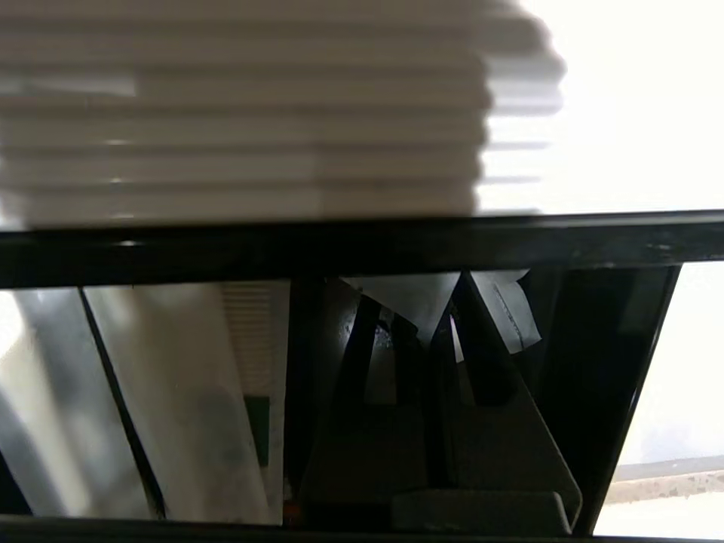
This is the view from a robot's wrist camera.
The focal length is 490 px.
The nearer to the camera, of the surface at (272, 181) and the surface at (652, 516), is the surface at (272, 181).
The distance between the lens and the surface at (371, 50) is 7.0 centimetres.
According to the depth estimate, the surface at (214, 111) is 7.1 centimetres from the camera.
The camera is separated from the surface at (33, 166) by 7.1 centimetres.
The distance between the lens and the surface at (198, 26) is 6.6 centimetres.
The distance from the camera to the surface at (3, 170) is 7.1 centimetres.
